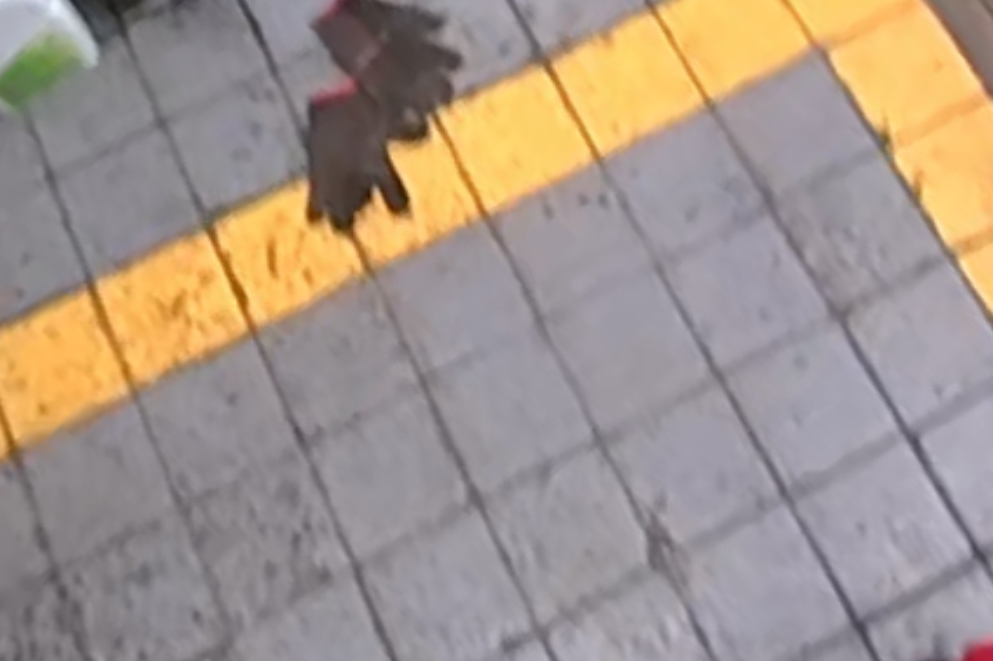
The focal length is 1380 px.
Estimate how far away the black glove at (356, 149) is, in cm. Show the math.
Edge pixels: (351, 82), (351, 231)
Physical size ~ 18.1 cm
Size in pixels = 231 - 82 = 149 px
Distance from the camera = focal length * physical size / size in pixels = 1380 * 18.1 / 149 = 167.6 cm
